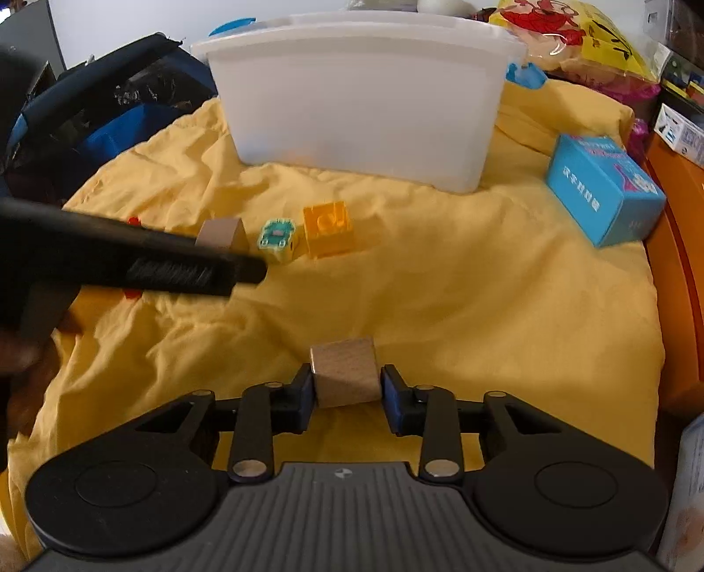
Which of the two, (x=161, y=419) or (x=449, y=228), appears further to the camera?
(x=449, y=228)

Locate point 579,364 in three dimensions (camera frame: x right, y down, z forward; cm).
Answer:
(13.9, 4.2, 15.8)

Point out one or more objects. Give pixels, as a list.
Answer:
- dark bag (110,110)

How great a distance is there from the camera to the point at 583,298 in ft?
0.61

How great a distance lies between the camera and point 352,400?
4.88 inches

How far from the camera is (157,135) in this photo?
0.35m

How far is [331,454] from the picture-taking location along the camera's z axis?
147mm

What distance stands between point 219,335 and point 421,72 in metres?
0.22

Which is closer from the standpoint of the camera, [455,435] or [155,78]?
[455,435]

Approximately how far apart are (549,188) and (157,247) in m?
0.33

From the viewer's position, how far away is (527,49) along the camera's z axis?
0.471 feet

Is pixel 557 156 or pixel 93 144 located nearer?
pixel 557 156

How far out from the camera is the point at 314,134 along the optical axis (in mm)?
258

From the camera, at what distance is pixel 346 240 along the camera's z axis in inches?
8.58

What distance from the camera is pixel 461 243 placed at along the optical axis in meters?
0.23

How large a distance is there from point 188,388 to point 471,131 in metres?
0.26

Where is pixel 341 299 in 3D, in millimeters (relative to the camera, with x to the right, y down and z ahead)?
(-4, 3, 201)

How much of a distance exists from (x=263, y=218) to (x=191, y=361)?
0.13 m
